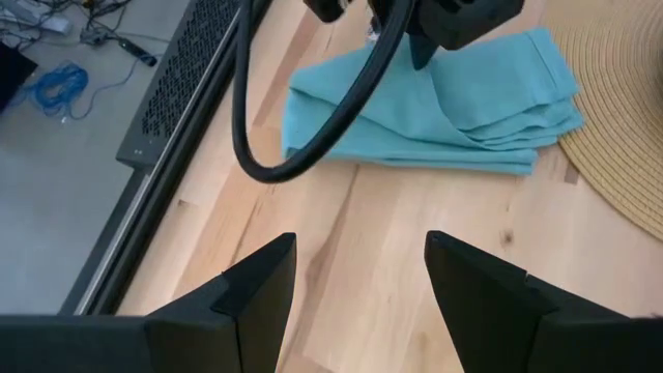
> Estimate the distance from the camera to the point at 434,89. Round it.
0.32 meters
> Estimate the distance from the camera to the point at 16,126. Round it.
1.73 meters
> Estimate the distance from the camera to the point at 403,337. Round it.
0.26 meters
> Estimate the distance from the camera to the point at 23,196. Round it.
1.56 meters
